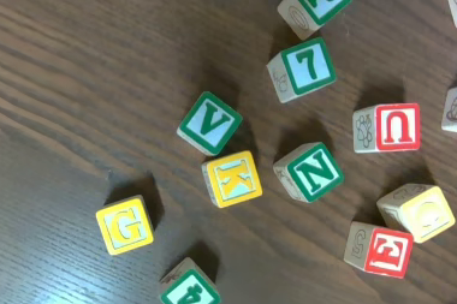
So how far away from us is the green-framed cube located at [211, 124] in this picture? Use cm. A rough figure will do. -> Roughly 25 cm.
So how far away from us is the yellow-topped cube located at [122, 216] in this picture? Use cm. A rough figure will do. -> Roughly 25 cm.
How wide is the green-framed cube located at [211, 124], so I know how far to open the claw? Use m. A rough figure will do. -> Roughly 0.03 m.
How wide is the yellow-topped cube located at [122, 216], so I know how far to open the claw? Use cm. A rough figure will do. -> Roughly 3 cm.
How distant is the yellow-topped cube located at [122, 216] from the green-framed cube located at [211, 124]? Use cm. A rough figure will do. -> Roughly 8 cm.
